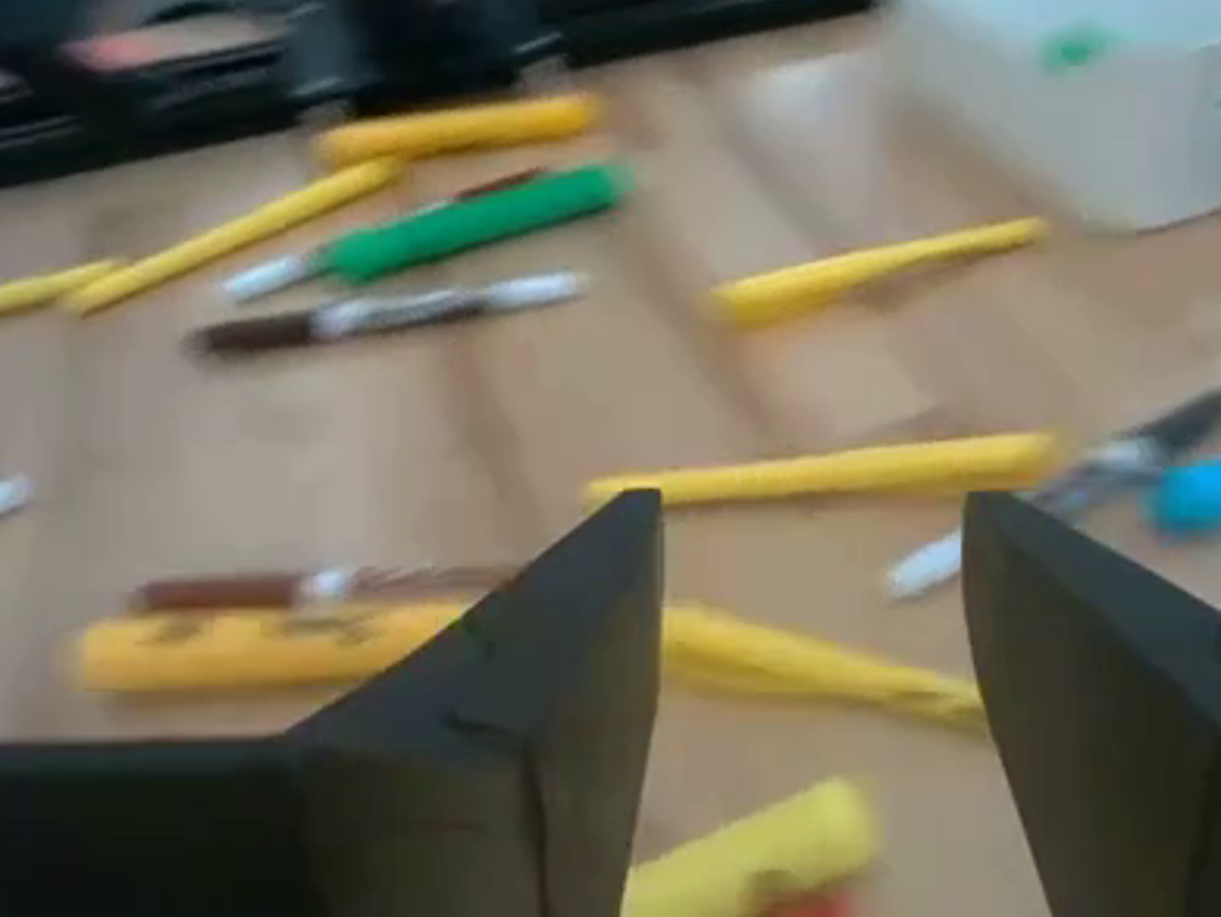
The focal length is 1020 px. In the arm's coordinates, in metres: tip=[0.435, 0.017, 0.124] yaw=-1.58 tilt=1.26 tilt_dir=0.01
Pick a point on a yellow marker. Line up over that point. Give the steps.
Yellow marker: at (759, 302)
Spot straight below the gripper: below the picture
Gap right in the picture ≈ -0.007 m
Gap up in the picture ≈ 0.218 m
Picture right, in the arm's axes = (cos(yaw), sin(yaw)) = (cos(-1.58), sin(-1.58)) = (-0.009, -1.000)
Picture up, in the arm's axes = (-sin(yaw), cos(yaw)) = (1.000, -0.009)
Move = gap right × picture right + gap up × picture up = -0.007 × (-0.009, -1.000) + 0.218 × (1.000, -0.009) = (0.218, 0.005) m
Target = tip + move = (0.435, 0.017) + (0.218, 0.005) = (0.653, 0.022) m
Length of the move = √(0.218² + 0.005²) = 0.218 m
Lined up before the move (within 0.02 m)? 0.218 ≥ 0.02, so no
